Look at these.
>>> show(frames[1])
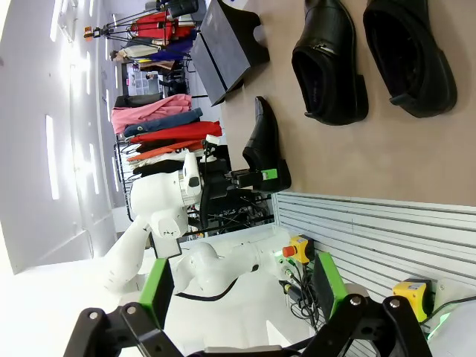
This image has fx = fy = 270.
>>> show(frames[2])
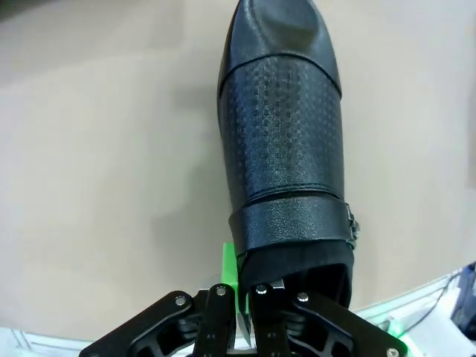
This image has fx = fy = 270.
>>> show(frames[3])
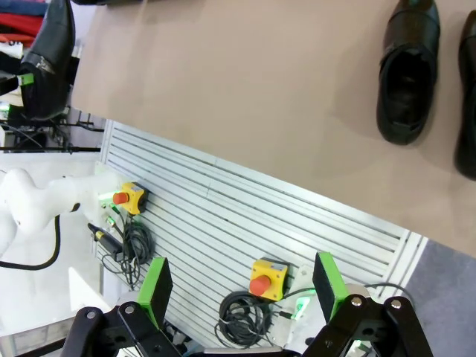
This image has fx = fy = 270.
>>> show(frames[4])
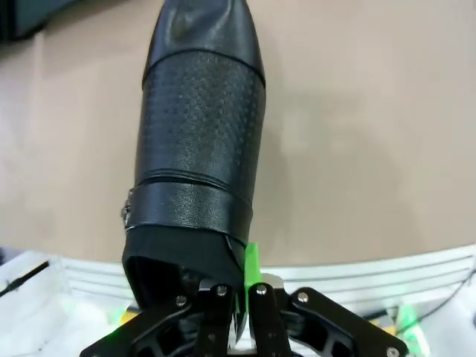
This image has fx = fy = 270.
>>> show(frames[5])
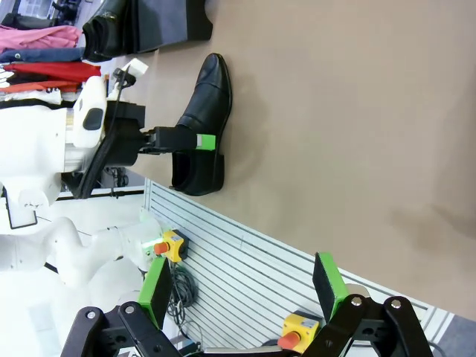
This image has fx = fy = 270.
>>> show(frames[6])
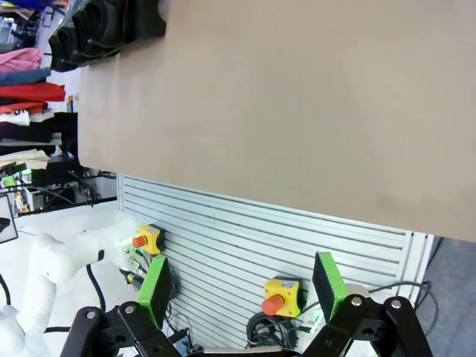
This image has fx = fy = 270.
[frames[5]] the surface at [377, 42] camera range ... 0.30 m.
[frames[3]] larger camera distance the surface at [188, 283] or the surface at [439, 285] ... The surface at [439, 285].
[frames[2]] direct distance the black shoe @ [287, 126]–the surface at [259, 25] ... 0.06 m.
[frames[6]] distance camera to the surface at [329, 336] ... 0.08 m.
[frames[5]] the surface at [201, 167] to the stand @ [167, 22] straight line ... 0.34 m.
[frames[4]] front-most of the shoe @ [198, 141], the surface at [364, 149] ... The shoe @ [198, 141].
